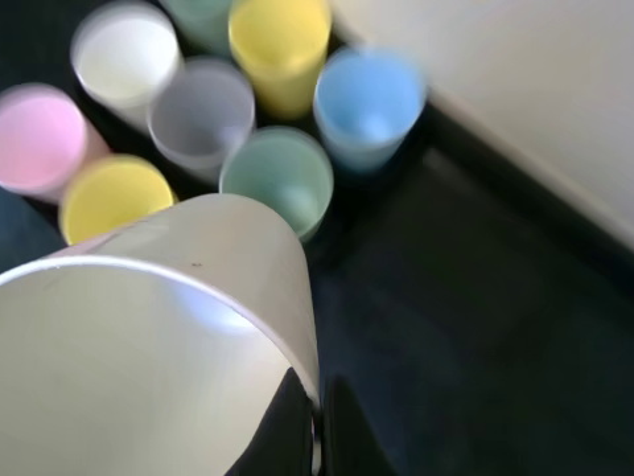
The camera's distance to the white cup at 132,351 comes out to twelve centimetres.
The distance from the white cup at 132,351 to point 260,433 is six centimetres.
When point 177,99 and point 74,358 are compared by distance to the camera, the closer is point 74,358.
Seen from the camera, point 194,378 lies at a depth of thirteen centimetres.
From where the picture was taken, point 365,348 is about thirty-five centimetres away.
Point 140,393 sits eleven centimetres from the camera.
